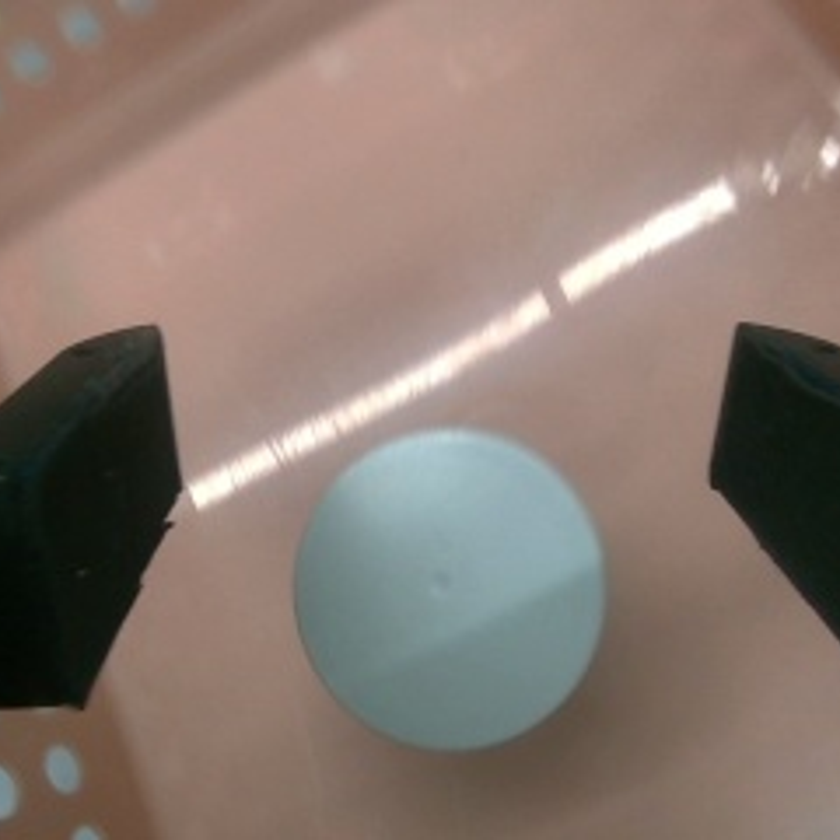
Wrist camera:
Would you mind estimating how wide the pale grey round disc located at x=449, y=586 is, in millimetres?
39
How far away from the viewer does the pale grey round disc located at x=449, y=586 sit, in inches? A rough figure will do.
4
